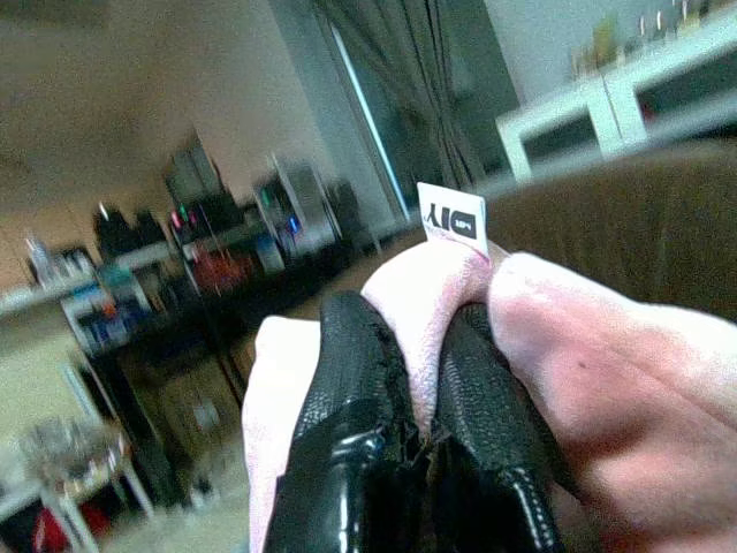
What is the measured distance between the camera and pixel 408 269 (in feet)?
0.295

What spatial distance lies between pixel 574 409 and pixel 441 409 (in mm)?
24

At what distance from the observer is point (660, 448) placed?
0.071 m

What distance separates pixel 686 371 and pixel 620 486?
0.021 metres

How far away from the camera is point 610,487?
7.3 centimetres

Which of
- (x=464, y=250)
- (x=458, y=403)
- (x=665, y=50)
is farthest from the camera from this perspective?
(x=665, y=50)

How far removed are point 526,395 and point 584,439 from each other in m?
0.017

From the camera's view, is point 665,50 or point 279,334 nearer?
point 279,334

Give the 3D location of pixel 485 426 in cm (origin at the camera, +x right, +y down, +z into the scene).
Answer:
(1.6, 2.0, 6.1)

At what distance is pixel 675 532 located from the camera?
7.1cm

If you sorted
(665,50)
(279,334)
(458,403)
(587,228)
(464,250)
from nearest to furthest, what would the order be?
(458,403)
(464,250)
(279,334)
(587,228)
(665,50)

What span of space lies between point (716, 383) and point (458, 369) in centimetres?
3.6

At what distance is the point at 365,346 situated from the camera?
71 mm

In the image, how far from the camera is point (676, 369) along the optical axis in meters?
0.069

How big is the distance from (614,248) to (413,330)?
63.5cm

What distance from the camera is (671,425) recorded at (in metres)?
0.069

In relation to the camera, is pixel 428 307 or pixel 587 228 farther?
pixel 587 228

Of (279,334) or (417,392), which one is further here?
(279,334)

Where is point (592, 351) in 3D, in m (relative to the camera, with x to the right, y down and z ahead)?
(0.035, 0.013, 0.073)

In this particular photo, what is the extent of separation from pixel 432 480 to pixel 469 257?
40 mm

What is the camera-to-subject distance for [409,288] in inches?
3.33

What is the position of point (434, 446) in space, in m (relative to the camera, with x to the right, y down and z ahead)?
(0.009, 0.024, 0.064)

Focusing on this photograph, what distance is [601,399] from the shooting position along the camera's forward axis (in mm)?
72
